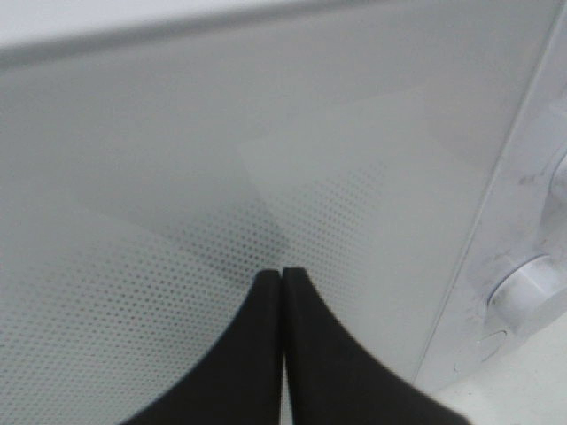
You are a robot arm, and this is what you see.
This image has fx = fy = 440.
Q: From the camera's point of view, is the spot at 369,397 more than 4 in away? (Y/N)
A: N
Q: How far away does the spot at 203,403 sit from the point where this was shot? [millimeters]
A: 63 mm
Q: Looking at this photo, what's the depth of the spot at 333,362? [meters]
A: 0.074 m
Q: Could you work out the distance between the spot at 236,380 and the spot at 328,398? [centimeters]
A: 1.5 cm
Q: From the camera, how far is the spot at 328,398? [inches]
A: 2.5 in
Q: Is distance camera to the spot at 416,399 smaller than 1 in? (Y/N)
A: N
